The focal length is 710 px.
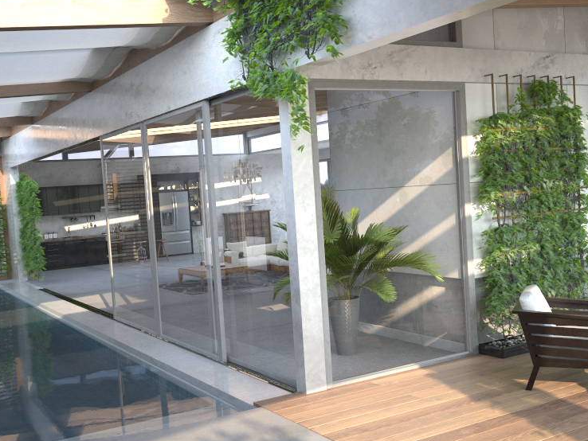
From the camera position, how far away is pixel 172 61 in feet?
25.5

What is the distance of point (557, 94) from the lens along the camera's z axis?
7.30 meters

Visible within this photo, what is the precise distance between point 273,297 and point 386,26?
9.07 feet

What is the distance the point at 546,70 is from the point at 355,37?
3.32m

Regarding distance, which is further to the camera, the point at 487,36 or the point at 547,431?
the point at 487,36

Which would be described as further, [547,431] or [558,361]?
[558,361]

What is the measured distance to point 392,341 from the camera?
6525 millimetres

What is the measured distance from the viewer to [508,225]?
7007 mm

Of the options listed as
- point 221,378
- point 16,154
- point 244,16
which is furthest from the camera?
point 16,154

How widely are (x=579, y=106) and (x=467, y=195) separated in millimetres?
1759

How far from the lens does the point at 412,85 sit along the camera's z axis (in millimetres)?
6583

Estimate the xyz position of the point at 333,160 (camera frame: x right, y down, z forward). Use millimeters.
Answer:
(339, -521, 6168)

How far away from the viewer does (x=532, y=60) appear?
7.42 metres

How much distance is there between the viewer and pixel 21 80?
9.19 m

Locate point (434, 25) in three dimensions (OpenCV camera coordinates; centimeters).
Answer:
(89, -124, 458)

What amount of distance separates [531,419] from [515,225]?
2401mm

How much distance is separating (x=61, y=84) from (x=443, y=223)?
20.5 feet

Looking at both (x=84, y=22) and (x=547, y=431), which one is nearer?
(x=547, y=431)

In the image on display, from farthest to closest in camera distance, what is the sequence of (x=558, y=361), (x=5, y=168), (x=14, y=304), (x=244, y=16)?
(x=5, y=168) > (x=14, y=304) > (x=244, y=16) > (x=558, y=361)

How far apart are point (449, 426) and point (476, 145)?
3065 millimetres

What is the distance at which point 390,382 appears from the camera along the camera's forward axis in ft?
20.3

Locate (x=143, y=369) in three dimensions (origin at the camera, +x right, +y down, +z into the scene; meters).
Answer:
(-1.61, 1.60, 7.47)

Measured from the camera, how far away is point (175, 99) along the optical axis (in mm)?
7794
